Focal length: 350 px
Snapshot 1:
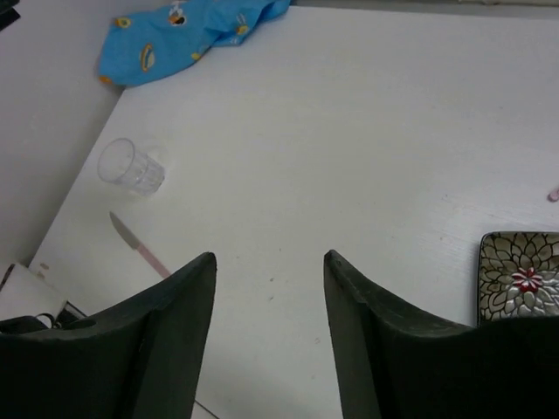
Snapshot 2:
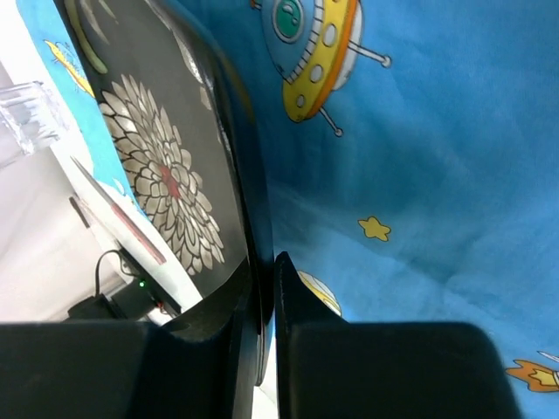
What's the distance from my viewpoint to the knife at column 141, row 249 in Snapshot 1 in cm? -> about 62.6 cm
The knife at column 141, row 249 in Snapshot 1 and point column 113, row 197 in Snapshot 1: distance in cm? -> about 14.3 cm
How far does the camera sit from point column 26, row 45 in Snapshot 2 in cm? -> about 35.1 cm
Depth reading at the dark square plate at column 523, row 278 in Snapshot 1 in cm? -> about 39.1 cm
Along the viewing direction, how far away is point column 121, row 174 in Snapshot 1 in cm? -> about 59.4 cm
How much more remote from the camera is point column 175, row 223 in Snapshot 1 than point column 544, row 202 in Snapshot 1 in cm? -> about 20.2 cm
